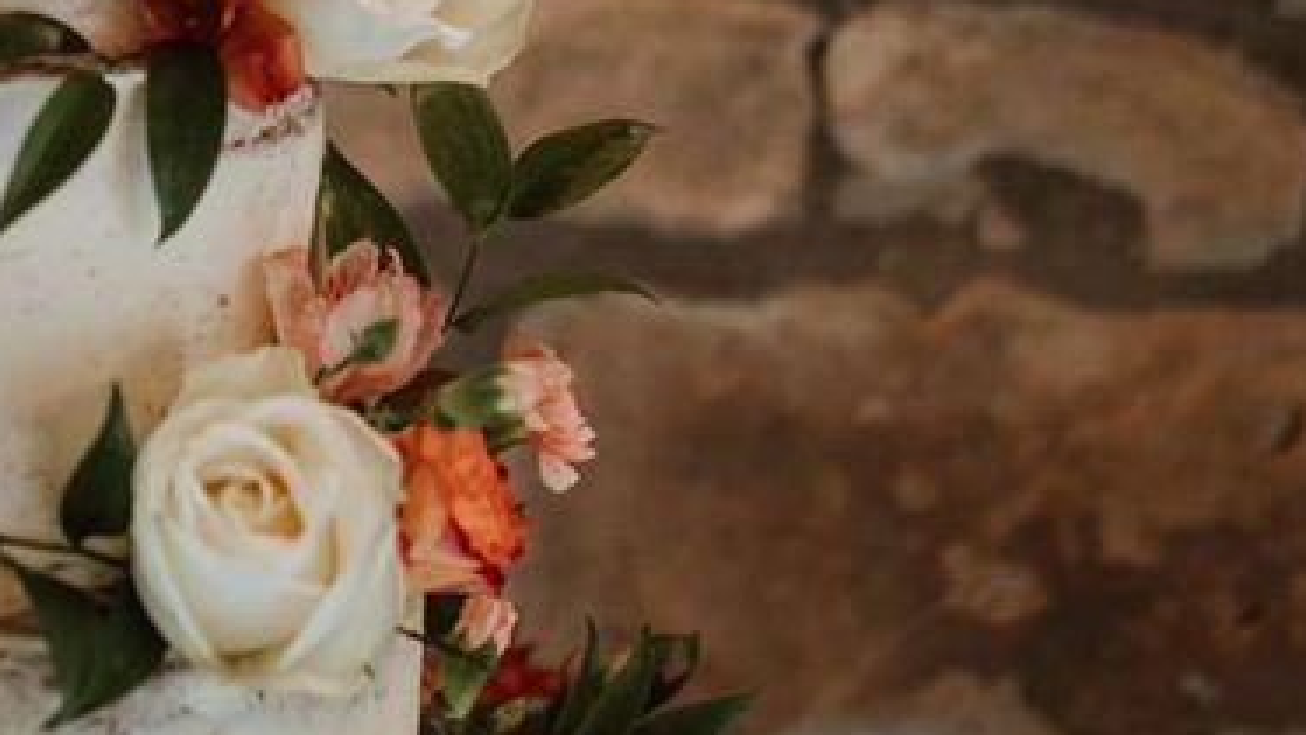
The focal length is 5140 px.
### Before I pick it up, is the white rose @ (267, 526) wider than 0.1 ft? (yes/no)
yes

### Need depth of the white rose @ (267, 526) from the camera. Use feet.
4

